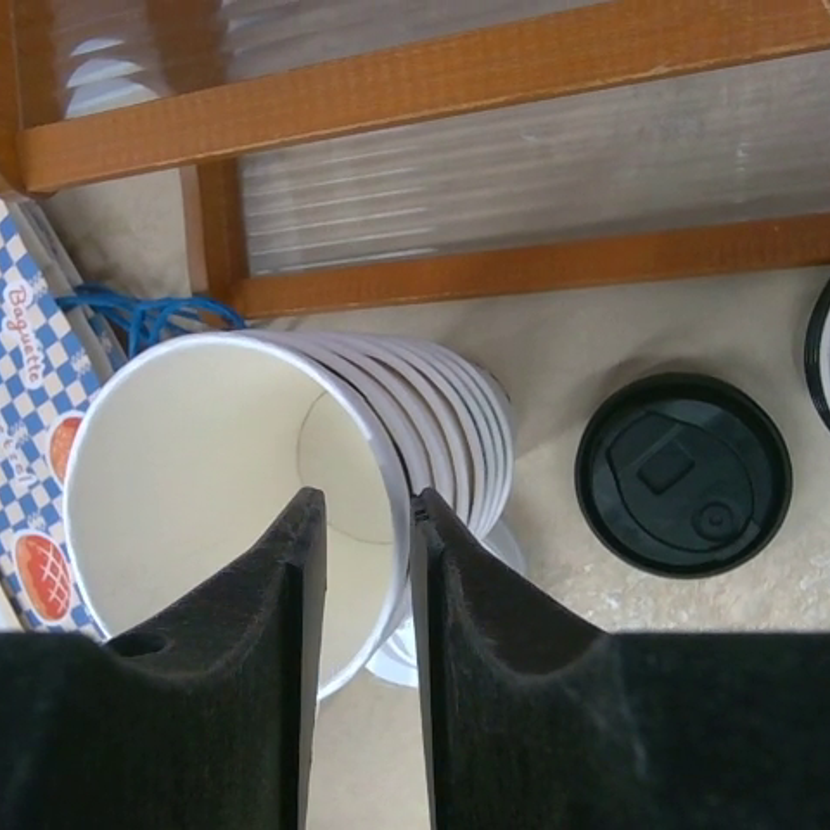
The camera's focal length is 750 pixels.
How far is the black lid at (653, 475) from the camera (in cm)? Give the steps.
True size ~ 8.6 cm
Endpoints: (576, 475), (791, 475)
Size in the image = 791 - 576 = 215 px
Distance from the camera = focal length * true size / size in the image = 750 * 8.6 / 215 = 30.0 cm
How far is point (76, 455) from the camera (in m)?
0.176
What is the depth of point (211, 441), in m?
0.211
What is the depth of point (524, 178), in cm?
35.3
